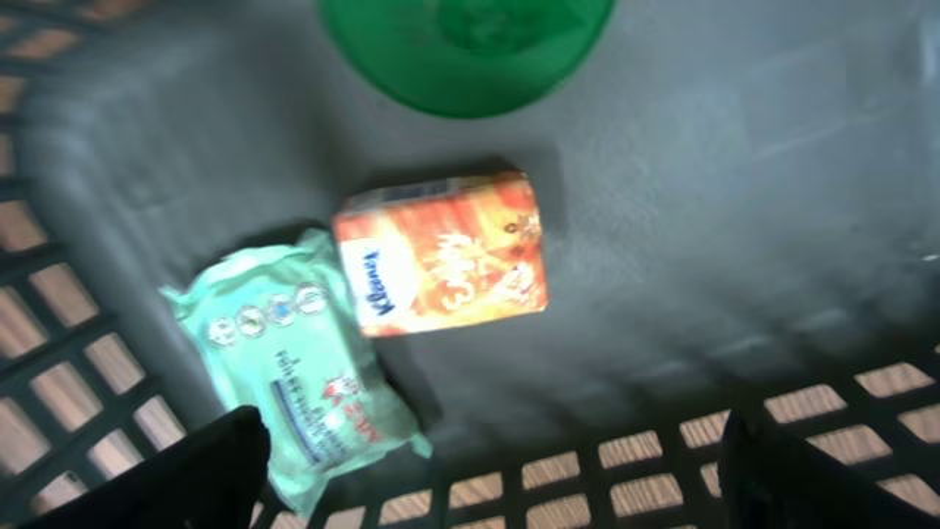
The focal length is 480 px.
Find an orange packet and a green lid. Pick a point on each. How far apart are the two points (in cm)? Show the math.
Orange packet: pixel (438, 237), depth: about 17.8 cm
Green lid: pixel (464, 58), depth: about 18.0 cm
Offset across the image: about 6.9 cm
Depth offset = 18.0 - 17.8 = 0.2 cm
Total distance = sqrt(offset across the image^2 + depth offset^2) = sqrt(6.9^2 + 0.2^2) = 6.9 cm
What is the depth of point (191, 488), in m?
0.072
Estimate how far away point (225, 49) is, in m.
0.184
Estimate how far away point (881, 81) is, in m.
0.175
